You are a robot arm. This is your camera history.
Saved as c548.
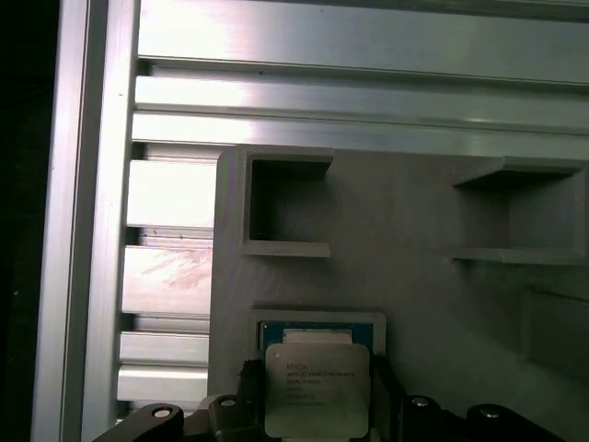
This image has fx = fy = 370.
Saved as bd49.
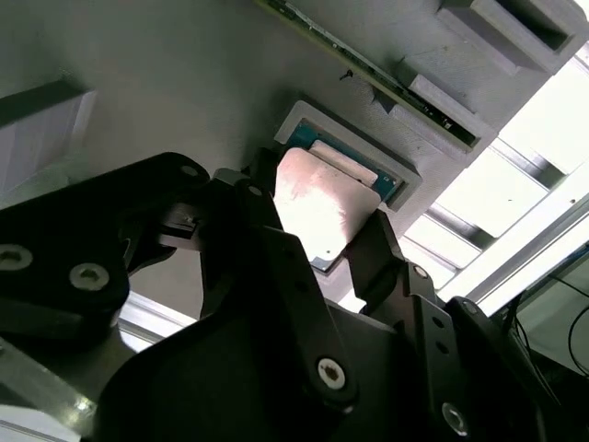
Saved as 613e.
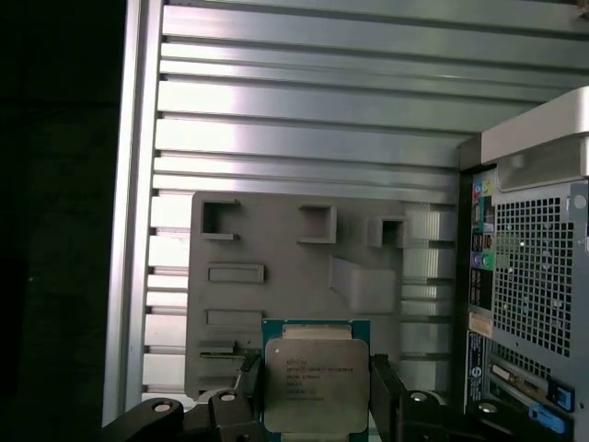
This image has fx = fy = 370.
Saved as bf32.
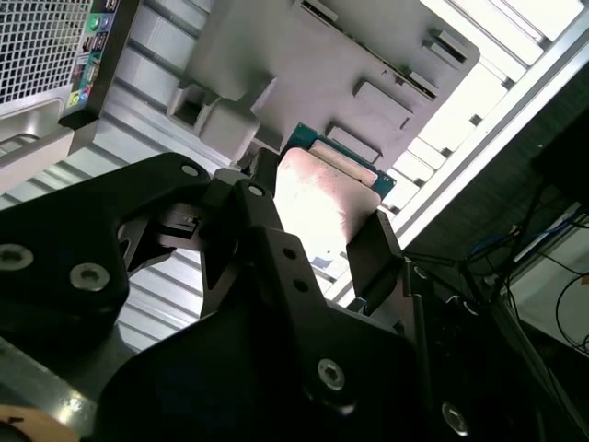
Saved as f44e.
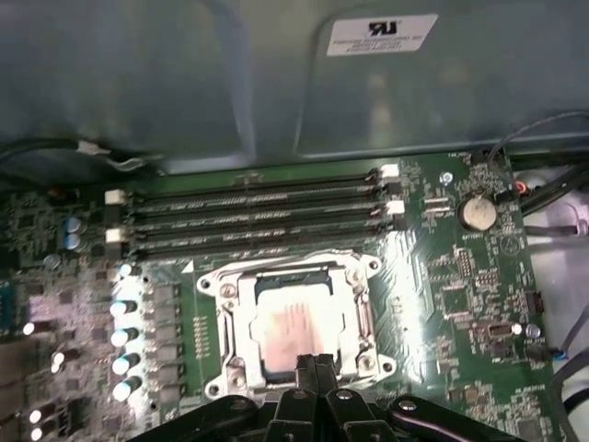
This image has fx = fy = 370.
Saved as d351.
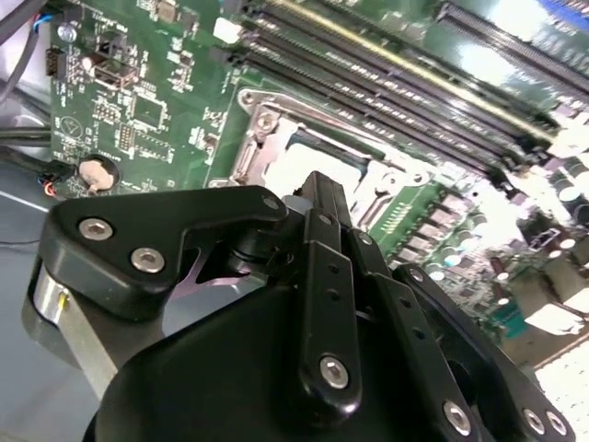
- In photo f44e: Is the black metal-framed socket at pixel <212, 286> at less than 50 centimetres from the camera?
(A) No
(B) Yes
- B
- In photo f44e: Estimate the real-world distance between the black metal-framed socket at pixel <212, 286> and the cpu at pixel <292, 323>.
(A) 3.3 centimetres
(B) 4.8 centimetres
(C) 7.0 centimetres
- B
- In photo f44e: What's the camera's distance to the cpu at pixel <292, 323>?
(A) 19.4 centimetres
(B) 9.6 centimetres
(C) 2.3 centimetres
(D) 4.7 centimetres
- A
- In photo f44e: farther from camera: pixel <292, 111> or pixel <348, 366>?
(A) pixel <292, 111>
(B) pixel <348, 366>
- B
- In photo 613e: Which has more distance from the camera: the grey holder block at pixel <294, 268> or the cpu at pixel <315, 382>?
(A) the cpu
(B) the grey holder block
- B
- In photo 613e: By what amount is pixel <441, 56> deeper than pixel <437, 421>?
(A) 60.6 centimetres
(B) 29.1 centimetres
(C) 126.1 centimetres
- B
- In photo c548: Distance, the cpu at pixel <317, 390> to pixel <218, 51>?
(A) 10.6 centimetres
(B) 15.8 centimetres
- B
